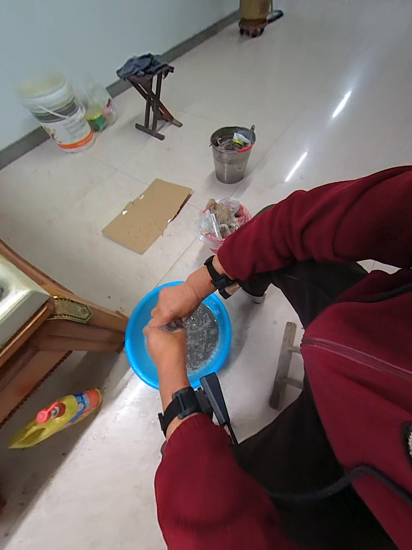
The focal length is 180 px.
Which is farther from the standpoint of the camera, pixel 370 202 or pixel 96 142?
pixel 96 142

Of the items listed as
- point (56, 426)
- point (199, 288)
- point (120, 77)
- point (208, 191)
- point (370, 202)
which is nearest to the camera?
point (370, 202)

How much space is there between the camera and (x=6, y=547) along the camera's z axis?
567 mm

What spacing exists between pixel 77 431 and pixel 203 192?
127.9 cm

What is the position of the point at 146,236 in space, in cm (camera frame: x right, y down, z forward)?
(-33.2, -21.5, 100.1)

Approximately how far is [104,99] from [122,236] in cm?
134.3

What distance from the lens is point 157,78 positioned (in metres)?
1.263

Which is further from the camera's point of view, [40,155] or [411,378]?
[40,155]

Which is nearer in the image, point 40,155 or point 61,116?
point 61,116

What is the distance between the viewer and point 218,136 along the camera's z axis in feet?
3.369

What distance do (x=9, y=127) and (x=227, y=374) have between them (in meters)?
2.008

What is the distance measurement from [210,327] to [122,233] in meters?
0.711

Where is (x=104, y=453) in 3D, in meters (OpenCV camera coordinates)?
(-0.363, 0.637, 0.641)

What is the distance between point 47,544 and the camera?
0.571 metres

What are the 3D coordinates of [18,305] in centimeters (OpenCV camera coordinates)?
(-36.9, 6.0, 35.3)

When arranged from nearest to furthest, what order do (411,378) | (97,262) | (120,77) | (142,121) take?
(411,378) < (97,262) < (120,77) < (142,121)

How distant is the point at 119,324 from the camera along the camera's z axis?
0.677 meters

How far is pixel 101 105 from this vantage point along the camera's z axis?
4.908ft

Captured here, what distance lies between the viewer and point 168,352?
327 millimetres

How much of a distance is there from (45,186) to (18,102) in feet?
1.608

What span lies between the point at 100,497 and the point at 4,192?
181.1 cm

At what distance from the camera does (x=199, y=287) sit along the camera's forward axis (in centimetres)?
38.2

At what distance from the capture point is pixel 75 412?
556mm
